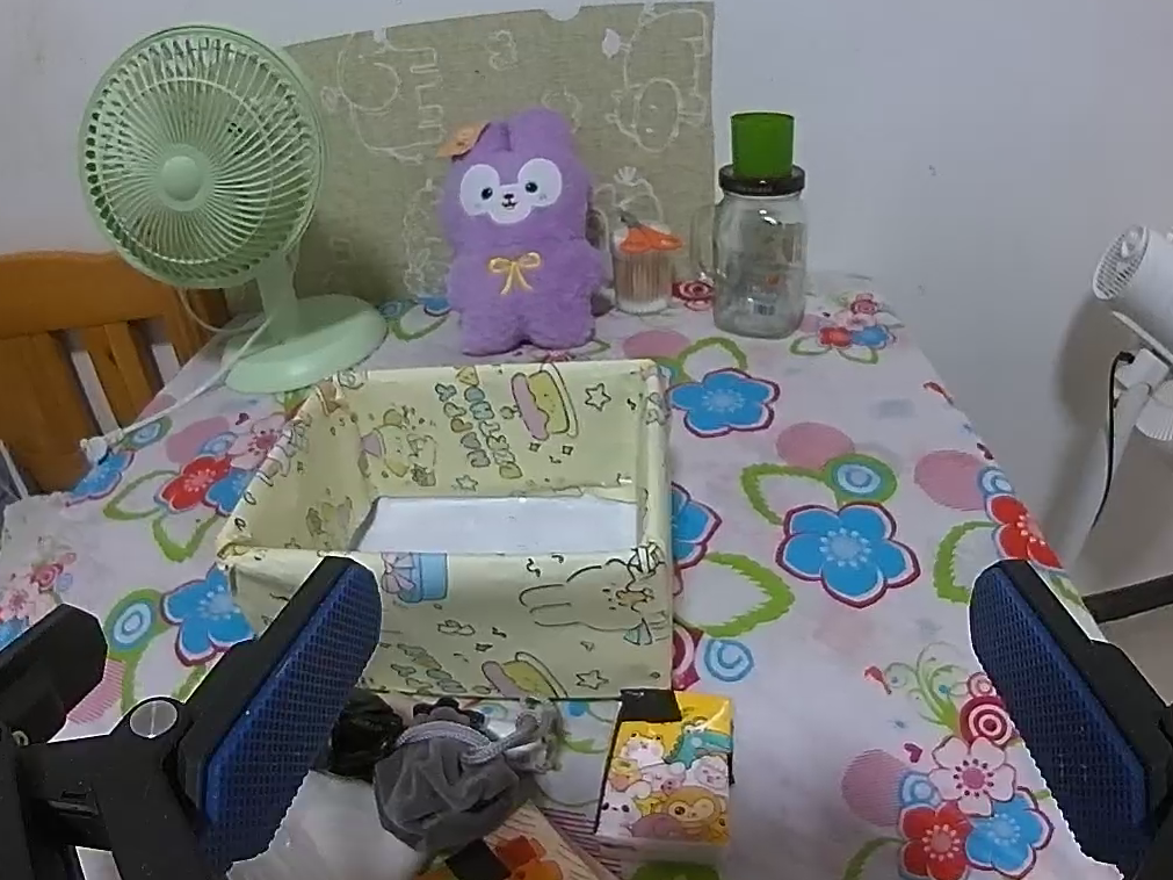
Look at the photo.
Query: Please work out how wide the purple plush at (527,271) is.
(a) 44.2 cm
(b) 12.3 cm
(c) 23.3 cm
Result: (b) 12.3 cm
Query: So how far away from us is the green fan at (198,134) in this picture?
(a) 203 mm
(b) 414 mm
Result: (b) 414 mm
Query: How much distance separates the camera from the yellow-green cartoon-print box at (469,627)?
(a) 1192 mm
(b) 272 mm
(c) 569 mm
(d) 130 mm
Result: (b) 272 mm
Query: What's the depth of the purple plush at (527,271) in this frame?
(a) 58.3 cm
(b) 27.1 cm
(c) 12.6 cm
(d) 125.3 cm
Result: (a) 58.3 cm
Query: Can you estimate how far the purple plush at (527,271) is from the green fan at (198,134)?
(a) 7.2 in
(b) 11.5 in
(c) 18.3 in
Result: (b) 11.5 in
